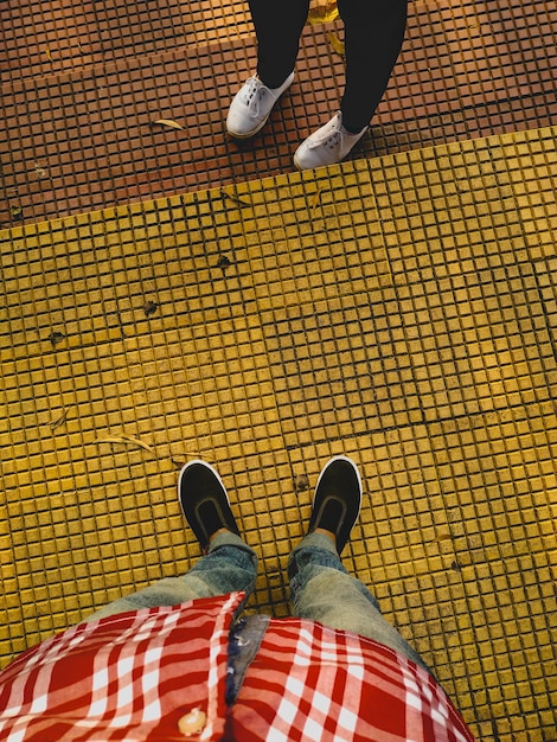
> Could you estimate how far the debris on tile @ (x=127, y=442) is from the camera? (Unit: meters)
2.30 m
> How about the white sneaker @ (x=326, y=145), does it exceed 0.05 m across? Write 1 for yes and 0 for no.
1
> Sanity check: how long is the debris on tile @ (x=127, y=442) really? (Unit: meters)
0.14 m
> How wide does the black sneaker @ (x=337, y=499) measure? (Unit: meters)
0.11 m
